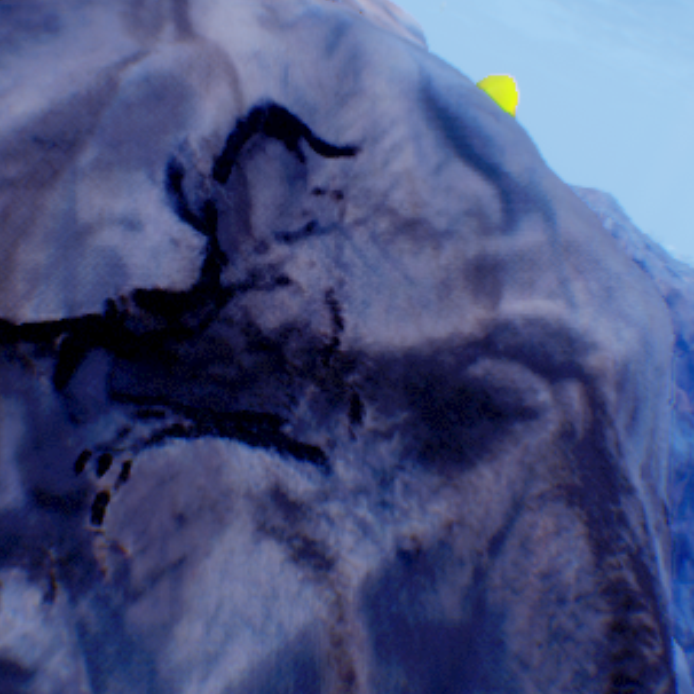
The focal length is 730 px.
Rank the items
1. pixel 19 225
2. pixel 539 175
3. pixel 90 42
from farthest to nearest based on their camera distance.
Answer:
pixel 539 175
pixel 90 42
pixel 19 225

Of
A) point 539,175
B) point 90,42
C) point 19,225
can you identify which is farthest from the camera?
point 539,175

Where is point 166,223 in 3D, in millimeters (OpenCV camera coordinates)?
(-447, -308, 1737)

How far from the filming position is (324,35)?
2.05m

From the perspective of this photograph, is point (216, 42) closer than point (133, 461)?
No

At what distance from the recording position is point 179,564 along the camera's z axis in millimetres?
1605

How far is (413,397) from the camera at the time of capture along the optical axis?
1839 mm

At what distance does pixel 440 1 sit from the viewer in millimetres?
62298

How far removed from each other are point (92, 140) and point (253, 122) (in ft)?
1.44

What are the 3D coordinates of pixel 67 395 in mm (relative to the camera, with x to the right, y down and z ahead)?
(-682, 110, 1742)

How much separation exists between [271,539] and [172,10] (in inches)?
55.5

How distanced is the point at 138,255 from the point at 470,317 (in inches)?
33.2

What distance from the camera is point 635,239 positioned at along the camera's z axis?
8.98m

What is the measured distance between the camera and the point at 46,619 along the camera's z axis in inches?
60.3

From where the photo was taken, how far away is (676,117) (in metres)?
77.3

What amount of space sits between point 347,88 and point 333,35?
0.17 meters

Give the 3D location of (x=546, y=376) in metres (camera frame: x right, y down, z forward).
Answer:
(0.48, 0.06, 1.89)

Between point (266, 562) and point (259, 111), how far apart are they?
1138 millimetres

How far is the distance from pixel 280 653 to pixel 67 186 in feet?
3.73

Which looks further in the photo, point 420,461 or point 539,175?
point 539,175

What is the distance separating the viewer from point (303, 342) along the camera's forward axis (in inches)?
74.2

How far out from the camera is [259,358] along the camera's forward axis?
1878mm

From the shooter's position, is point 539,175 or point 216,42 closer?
point 216,42
